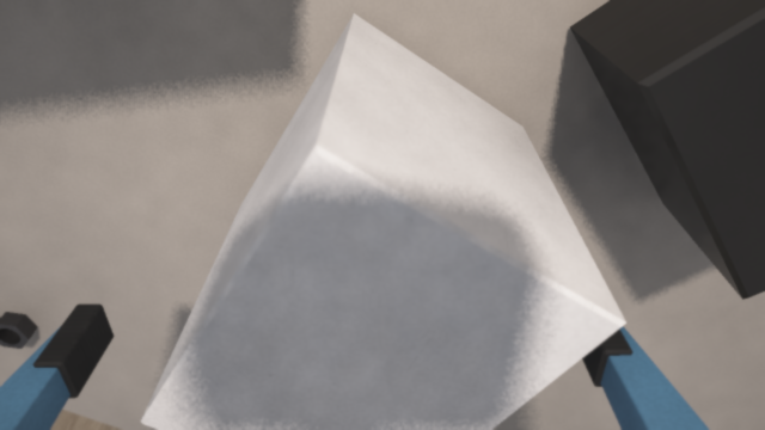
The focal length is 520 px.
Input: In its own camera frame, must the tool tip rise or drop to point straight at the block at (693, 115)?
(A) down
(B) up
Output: B
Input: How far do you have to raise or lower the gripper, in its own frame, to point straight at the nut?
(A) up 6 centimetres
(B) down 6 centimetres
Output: B
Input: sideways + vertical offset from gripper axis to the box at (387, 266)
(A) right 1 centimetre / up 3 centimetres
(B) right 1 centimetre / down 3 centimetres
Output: A
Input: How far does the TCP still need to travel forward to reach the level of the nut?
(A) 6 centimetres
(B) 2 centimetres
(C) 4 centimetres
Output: A
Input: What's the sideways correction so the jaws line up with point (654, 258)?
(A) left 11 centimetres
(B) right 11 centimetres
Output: B
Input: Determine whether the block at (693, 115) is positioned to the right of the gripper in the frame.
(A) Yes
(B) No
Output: A
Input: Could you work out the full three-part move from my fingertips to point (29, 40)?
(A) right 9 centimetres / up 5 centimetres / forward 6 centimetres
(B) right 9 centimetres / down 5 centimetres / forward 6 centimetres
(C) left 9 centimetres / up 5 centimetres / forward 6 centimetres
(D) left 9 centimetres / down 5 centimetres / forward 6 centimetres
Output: C
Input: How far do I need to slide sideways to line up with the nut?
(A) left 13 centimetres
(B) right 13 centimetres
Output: A
